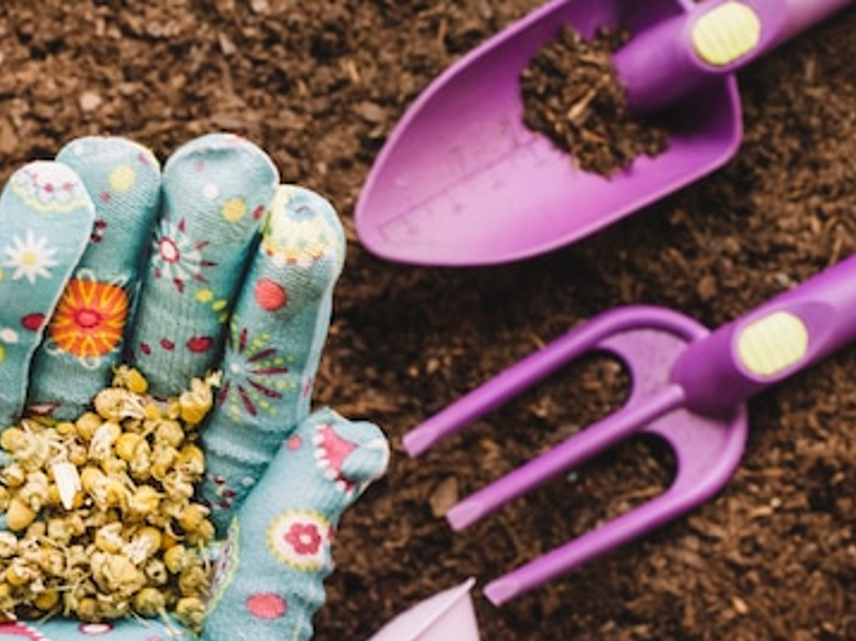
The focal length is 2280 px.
> How far is the pile of seeds from where the picture was taken? Tell me briefly.
Looks like 562 mm.
> How far is the scoop of soil in trowel from where the picture was taken? Tell me briefly.
Looks like 659 mm.
> How far is the point at column 192, row 218 from where the picture was taken? Tell me briefly.
Looks like 548 mm.
> How far is the point at column 532, row 582 from where the picture was taken? Tell me briefly.
Looks like 652 mm.
